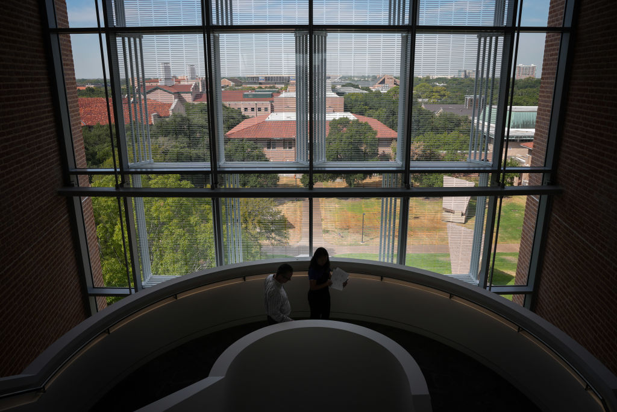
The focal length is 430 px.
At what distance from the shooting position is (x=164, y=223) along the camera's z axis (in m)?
6.81

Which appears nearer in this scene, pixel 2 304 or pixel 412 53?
pixel 2 304

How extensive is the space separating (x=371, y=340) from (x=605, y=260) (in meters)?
3.31

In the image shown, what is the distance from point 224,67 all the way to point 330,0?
1763mm

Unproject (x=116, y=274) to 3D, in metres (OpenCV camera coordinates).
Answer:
(-3.15, 1.13, 7.02)

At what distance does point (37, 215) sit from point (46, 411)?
3.16 m

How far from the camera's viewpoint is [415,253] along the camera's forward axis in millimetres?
6922

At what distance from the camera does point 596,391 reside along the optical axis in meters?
3.34

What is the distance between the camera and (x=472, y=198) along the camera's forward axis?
674 cm

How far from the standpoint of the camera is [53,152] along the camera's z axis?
6227mm

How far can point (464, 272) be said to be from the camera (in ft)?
23.0

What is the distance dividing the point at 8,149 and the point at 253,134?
3122 millimetres

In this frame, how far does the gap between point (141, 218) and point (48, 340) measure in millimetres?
2128

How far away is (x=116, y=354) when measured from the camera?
4.42m

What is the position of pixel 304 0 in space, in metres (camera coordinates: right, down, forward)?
(-0.05, -2.87, 5.98)

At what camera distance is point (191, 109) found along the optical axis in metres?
6.31

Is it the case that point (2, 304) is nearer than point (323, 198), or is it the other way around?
point (2, 304)

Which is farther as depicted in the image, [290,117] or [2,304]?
[290,117]

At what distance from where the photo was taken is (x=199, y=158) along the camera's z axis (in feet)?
21.5

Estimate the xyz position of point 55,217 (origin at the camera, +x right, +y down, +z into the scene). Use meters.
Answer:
(-3.72, 0.17, 6.27)

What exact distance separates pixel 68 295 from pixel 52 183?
1762 millimetres
